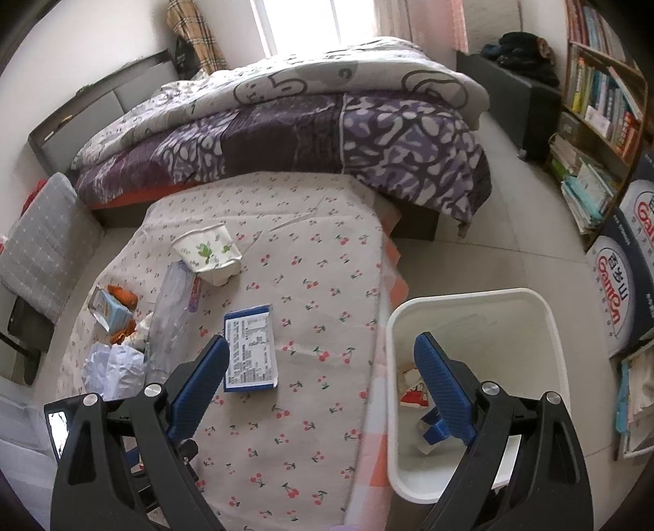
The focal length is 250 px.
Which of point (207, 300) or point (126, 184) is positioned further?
point (126, 184)

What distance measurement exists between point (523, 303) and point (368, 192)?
0.332m

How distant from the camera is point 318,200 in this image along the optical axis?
0.390m

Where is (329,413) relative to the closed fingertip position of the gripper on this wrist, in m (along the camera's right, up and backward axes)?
(0.006, -0.102, -0.087)

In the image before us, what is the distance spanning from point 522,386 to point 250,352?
0.382 m

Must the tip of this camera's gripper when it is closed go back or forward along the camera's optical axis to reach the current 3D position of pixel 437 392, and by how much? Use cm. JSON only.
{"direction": "back", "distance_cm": 4.5}

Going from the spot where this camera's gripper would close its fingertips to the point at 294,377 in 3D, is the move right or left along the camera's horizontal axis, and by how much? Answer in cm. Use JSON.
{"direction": "left", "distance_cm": 2.9}

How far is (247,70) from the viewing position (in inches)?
40.27

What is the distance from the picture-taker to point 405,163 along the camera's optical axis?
406 millimetres

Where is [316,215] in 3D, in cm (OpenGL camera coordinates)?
(-0.7, 8.1, -37.0)

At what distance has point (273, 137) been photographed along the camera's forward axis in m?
0.451

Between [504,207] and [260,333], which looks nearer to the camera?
[260,333]

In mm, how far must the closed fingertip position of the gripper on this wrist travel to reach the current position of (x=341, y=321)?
142

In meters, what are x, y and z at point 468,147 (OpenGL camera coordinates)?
(0.279, 0.235, -0.380)

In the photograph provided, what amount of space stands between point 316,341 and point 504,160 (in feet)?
3.731

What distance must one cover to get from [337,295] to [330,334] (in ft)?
0.157

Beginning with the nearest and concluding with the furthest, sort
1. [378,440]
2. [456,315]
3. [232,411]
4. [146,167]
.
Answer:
[378,440] → [232,411] → [456,315] → [146,167]

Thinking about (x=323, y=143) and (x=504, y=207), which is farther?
(x=504, y=207)

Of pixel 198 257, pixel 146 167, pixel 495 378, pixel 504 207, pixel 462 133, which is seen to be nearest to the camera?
pixel 198 257

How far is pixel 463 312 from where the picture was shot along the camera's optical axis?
0.898ft

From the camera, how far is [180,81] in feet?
4.442

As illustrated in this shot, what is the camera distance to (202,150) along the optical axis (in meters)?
0.512

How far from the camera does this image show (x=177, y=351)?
0.282 meters

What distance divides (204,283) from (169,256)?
4.68 inches

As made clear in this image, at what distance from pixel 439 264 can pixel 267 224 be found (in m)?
0.446

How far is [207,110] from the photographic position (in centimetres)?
58.0

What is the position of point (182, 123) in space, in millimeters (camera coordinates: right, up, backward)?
(-457, 482, -631)
